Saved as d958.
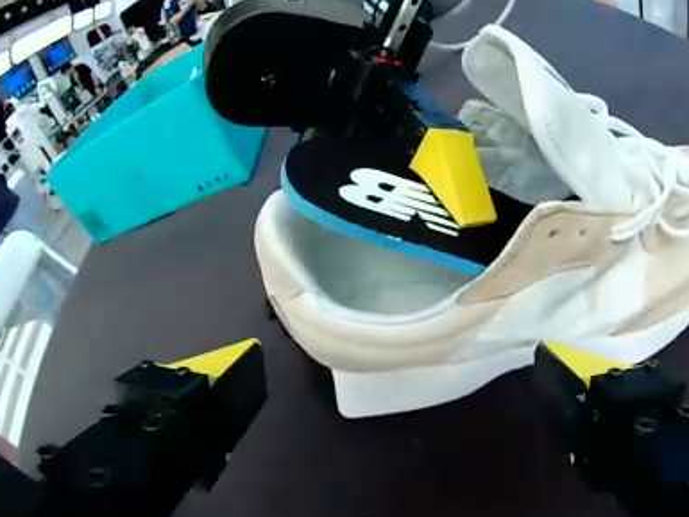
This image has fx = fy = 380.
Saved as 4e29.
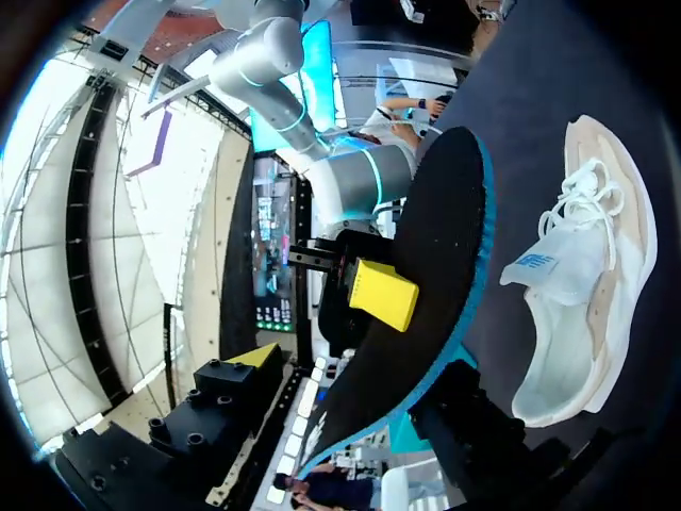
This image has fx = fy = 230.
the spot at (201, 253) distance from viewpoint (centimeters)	490.9
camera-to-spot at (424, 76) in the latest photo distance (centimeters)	125.9
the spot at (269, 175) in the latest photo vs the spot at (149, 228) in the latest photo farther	spot at (269, 175) in the latest photo
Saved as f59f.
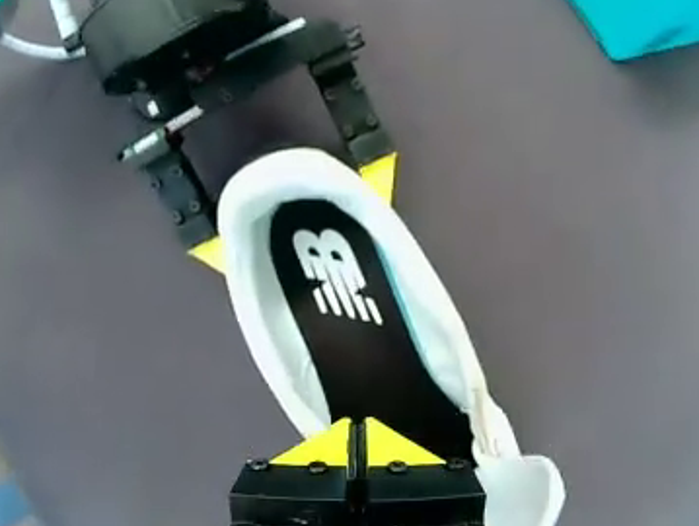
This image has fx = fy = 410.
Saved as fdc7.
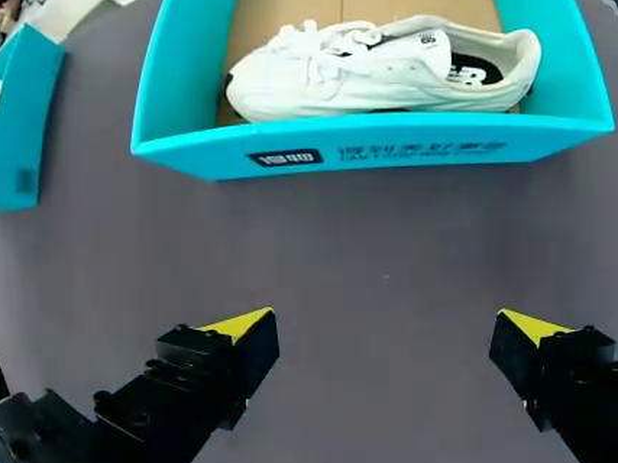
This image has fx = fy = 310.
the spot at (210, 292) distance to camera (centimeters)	33.2
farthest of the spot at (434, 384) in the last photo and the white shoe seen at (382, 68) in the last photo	spot at (434, 384) in the last photo
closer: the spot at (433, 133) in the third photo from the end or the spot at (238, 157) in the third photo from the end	spot at (433, 133) in the third photo from the end
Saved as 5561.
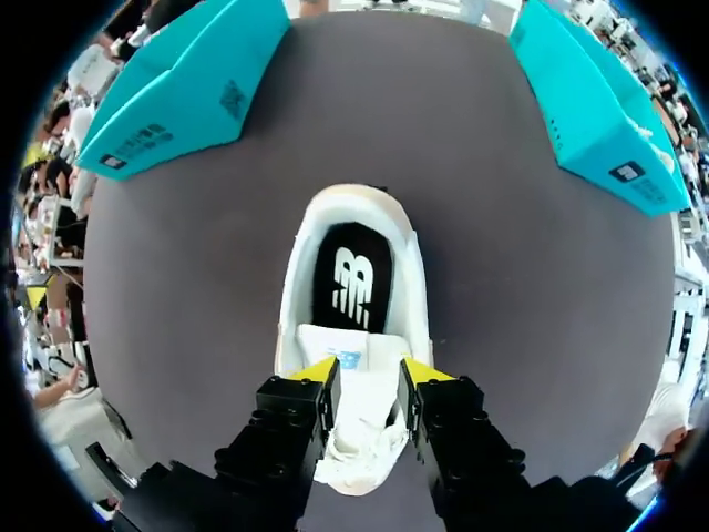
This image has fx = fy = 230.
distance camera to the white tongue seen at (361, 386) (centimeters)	13.7
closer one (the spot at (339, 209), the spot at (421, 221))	spot at (339, 209)
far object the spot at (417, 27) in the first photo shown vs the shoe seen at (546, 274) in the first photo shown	spot at (417, 27) in the first photo shown
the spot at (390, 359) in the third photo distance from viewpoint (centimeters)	21.1
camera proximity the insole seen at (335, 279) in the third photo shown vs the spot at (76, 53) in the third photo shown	insole seen at (335, 279) in the third photo shown
